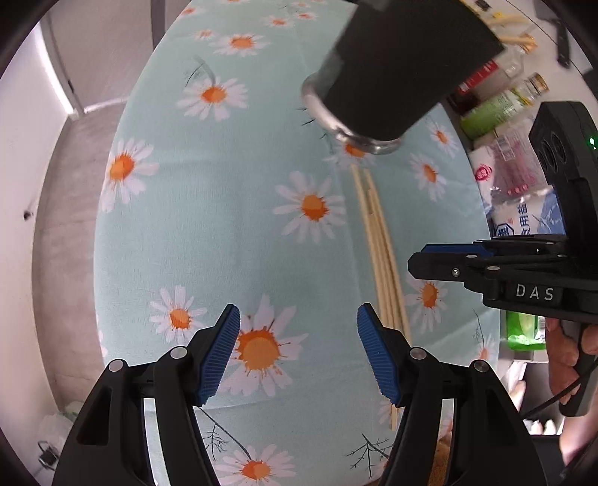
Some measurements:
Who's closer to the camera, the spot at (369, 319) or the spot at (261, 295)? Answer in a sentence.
Between the spot at (369, 319) and the spot at (261, 295), the one closer to the camera is the spot at (369, 319).

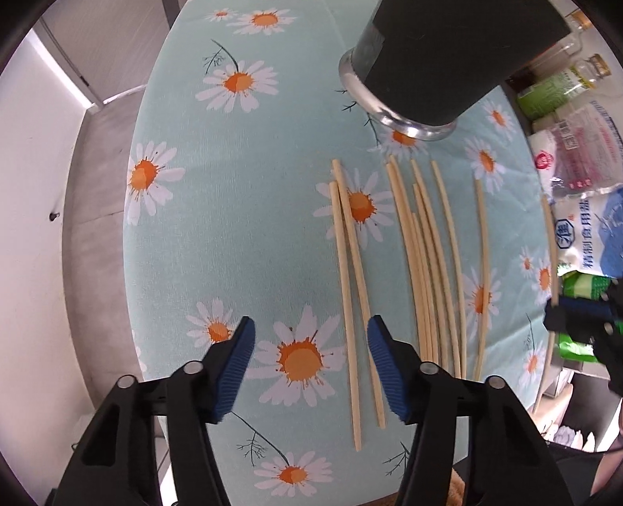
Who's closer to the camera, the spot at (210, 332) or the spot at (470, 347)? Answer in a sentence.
Between the spot at (210, 332) and the spot at (470, 347), the one closer to the camera is the spot at (210, 332).

